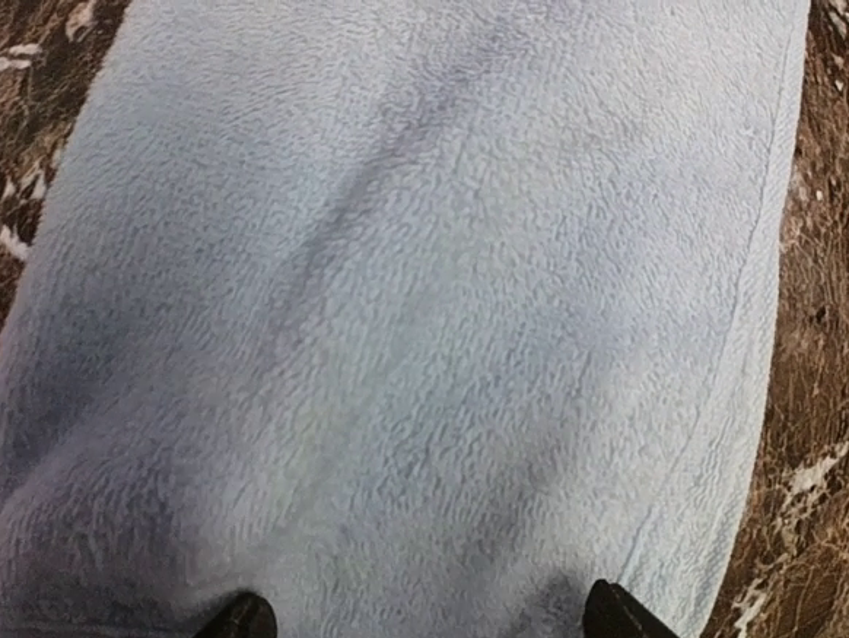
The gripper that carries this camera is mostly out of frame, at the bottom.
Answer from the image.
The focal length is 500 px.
| fingertip approach distance the towel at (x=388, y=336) | 28 mm |
| in-plane offset from the tool axis to the towel | left 9 mm and up 50 mm |
